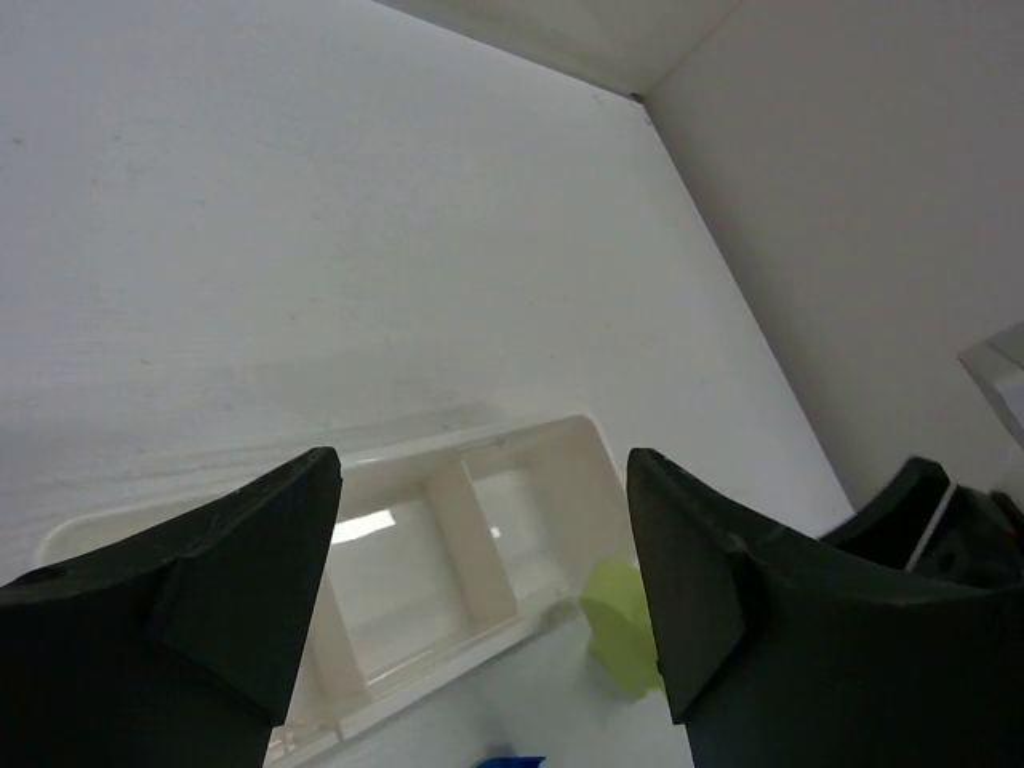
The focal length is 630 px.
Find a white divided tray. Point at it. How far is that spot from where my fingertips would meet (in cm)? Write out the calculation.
Where the fingertips would meet: at (490, 461), depth ≈ 14.9 cm
White divided tray: at (468, 532), depth ≈ 32.3 cm
Ahead = object depth − fingertip depth = 32.3 − 14.9 = 17.4 cm
Right of the fingertips ≈ -1.9 cm
Down from the fingertips ≈ 5.5 cm
Distance = √(ahead² + right² + down²) = √(17.4² + (-1.9)² + 5.5²) = 18.3 cm
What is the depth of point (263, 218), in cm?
36.2
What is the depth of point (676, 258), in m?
0.673
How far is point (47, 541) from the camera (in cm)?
18.8
